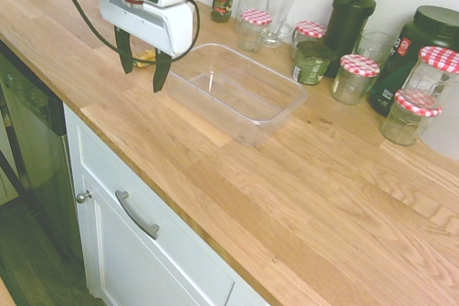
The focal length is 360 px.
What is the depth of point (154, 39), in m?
0.570
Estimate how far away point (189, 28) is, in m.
0.544
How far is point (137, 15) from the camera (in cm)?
57.6
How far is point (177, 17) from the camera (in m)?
0.521
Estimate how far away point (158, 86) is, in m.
0.632
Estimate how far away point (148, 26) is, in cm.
56.8
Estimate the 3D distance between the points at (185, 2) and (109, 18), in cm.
16.9
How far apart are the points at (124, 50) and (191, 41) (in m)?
0.156
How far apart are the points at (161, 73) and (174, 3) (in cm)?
13.8
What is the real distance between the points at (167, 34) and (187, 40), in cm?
3.3
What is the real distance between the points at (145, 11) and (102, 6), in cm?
11.7
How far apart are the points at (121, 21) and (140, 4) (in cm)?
7.4
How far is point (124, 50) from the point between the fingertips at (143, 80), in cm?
6.6
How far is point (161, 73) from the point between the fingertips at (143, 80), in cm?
7.0
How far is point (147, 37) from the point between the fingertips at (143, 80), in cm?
11.2
